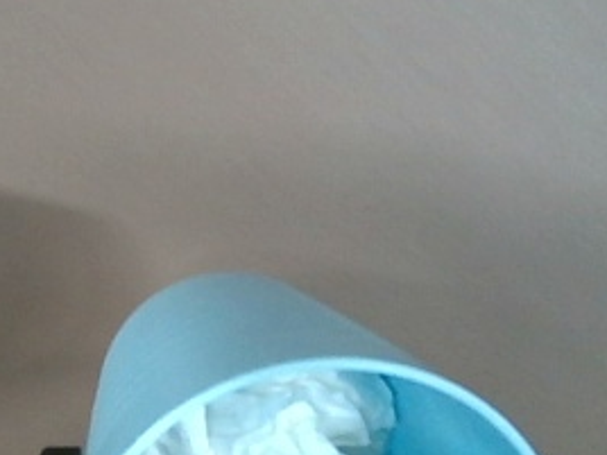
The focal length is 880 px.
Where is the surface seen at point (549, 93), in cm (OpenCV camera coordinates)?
(7.8, -4.4, 30.2)

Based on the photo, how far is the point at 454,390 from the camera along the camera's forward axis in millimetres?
146

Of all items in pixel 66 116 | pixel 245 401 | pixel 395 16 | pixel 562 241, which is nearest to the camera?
pixel 245 401

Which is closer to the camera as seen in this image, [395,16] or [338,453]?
[338,453]

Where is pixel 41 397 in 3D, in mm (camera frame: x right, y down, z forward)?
(-84, 55, 276)

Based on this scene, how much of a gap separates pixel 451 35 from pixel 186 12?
0.279 feet

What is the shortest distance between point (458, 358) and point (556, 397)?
0.042m

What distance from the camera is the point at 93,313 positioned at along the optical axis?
0.901 ft

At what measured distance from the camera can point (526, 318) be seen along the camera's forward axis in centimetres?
32.1

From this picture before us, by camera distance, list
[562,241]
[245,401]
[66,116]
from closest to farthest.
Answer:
1. [245,401]
2. [66,116]
3. [562,241]

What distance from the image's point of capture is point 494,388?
0.325m

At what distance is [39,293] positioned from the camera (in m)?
0.267

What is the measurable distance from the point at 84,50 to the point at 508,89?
137 millimetres

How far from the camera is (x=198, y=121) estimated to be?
0.269 meters

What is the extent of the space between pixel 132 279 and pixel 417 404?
4.64 inches

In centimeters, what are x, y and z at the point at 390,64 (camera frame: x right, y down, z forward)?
(2.6, -5.1, 28.3)

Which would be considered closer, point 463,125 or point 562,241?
point 463,125

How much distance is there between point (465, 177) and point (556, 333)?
6.8 cm

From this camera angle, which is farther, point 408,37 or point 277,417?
point 408,37

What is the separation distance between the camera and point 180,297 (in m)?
0.239

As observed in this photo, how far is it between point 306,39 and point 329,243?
66 millimetres

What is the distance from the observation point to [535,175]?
0.308 metres

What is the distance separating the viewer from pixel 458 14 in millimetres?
286
